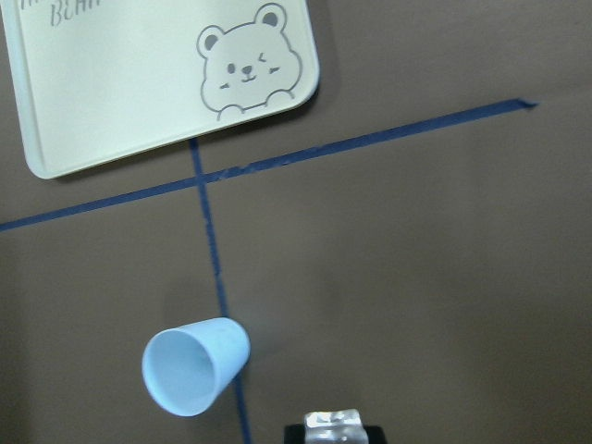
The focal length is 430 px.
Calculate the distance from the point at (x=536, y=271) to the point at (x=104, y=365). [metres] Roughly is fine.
0.47 m

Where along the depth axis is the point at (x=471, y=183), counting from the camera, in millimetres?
365 mm

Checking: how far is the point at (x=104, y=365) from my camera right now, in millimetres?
506 mm

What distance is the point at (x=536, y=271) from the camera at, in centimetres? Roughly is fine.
35 cm

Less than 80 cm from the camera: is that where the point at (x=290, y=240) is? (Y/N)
Y

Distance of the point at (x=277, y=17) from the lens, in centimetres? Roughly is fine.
42 cm

